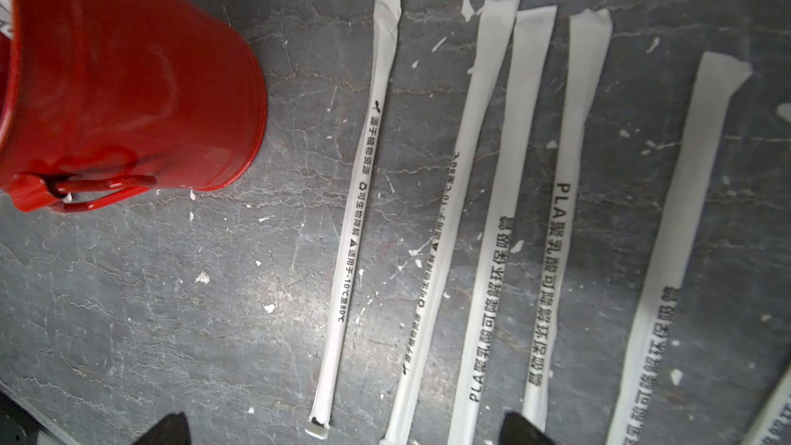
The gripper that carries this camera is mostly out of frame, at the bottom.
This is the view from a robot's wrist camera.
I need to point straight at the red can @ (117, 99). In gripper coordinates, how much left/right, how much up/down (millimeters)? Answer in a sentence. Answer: The alignment correction needed for the red can @ (117, 99) in gripper coordinates is 76 mm left and 81 mm up.
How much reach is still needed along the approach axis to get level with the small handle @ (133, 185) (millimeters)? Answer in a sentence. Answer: In the gripper's forward direction, the gap from the tips to the small handle @ (133, 185) measures 57 mm.
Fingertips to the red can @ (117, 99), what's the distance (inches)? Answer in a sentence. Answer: The distance separating the red can @ (117, 99) from the fingertips is 4.8 in.
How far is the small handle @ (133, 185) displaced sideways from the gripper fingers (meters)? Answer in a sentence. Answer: The lateral move that lines the hand up with the small handle @ (133, 185) is 0.083 m left.
